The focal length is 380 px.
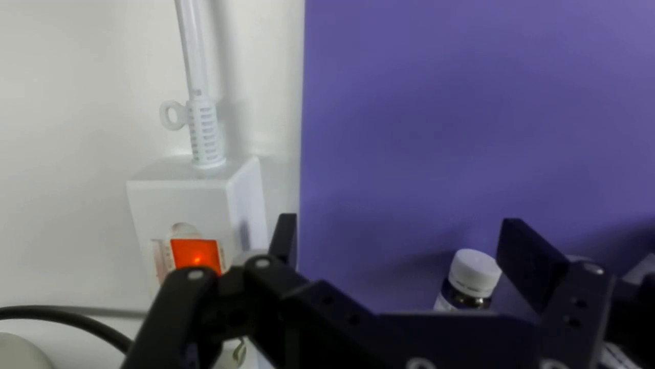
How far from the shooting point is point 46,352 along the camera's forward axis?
0.832ft

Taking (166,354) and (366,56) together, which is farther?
(366,56)

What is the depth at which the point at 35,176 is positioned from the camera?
0.203 meters

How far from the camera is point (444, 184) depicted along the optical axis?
0.181 meters

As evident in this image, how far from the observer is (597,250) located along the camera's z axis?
185 mm

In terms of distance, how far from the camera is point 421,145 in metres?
0.175

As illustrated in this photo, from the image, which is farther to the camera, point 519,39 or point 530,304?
point 519,39

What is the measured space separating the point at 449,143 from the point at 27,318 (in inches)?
10.68

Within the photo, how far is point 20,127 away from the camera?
19.3 centimetres

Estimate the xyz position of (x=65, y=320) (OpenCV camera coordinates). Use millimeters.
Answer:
(-159, 81, 226)

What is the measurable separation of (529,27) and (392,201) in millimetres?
95

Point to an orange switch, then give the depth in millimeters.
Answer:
(195, 253), 167 millimeters

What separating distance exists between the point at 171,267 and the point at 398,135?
121 millimetres

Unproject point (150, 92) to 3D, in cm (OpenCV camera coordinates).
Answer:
(-8.5, -4.5, 18.0)

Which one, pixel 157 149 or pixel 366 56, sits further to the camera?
pixel 157 149

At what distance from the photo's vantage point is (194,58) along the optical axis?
5.98 inches

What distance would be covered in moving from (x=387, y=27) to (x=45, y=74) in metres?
0.163

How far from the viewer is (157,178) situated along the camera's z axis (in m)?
0.157
